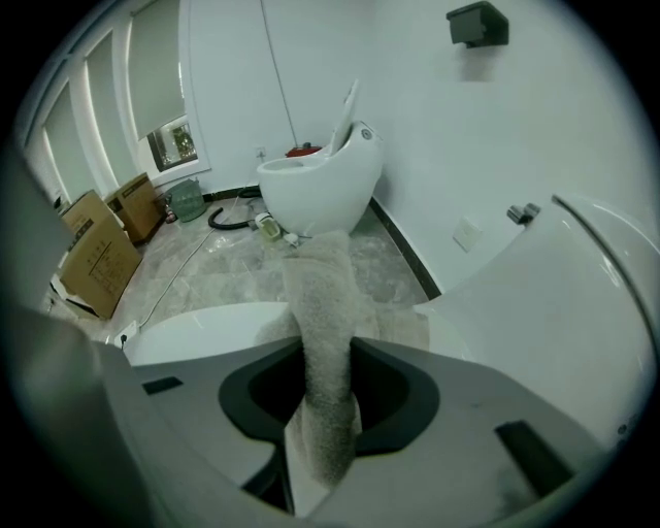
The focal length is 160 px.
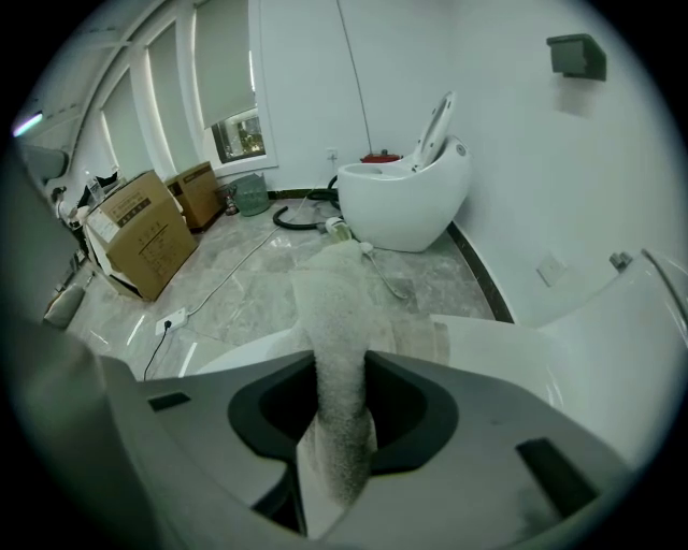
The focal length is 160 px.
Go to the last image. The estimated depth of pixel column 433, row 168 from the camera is 54.3 centimetres.
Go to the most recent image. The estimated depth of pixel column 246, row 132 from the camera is 135.8 centimetres.
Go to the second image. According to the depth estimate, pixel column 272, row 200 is 159.6 centimetres from the camera.
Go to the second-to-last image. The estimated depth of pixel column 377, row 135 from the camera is 58.4 centimetres.
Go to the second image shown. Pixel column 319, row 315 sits 9.7 centimetres from the camera.
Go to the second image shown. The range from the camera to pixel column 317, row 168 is 137.6 centimetres.
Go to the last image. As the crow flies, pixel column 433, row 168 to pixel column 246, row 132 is 203.3 centimetres.
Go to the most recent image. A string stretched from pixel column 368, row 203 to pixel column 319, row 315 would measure 73.3 centimetres.
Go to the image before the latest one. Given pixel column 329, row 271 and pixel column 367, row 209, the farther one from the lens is pixel column 367, row 209.
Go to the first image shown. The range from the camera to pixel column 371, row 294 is 69.2 centimetres.
